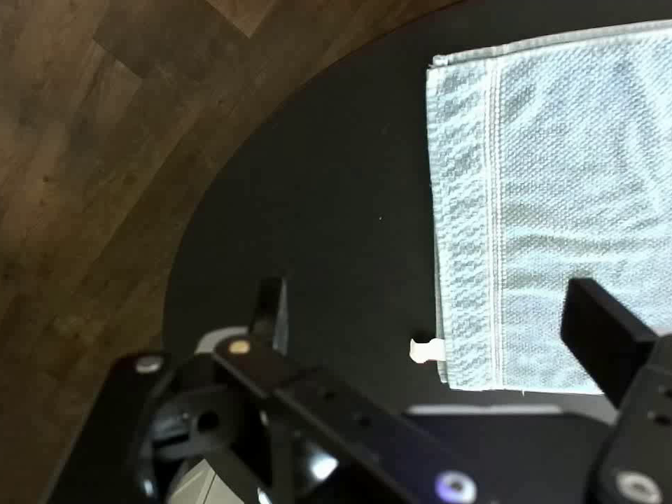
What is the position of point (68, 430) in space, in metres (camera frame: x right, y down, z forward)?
(-1.197, 0.801, 2.285)

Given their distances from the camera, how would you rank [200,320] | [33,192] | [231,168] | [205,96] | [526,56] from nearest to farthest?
[526,56], [231,168], [200,320], [205,96], [33,192]

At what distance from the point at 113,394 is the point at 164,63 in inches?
56.12

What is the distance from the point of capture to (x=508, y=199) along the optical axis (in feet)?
1.729

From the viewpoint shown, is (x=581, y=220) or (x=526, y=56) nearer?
(x=526, y=56)

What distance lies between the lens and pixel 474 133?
0.494 meters

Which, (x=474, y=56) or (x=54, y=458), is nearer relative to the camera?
(x=474, y=56)

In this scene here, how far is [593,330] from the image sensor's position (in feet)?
0.462

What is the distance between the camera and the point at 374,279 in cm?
60.6

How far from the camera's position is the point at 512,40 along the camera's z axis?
1.484 feet

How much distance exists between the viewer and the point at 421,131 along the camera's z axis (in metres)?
0.505

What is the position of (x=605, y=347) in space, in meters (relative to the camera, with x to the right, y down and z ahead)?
(0.071, 0.025, 0.135)

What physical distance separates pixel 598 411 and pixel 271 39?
1.088 metres

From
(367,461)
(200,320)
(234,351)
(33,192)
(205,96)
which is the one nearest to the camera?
(367,461)

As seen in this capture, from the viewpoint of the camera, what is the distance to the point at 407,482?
7.0cm

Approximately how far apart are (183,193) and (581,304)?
152.3cm

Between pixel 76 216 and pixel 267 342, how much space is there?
175.4cm

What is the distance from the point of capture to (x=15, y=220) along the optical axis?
1.713 m

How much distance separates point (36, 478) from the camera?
253.0 cm

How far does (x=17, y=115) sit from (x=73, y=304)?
0.700 metres

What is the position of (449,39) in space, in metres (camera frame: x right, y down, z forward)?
(0.101, -0.189, 0.460)

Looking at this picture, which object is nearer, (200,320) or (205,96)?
(200,320)
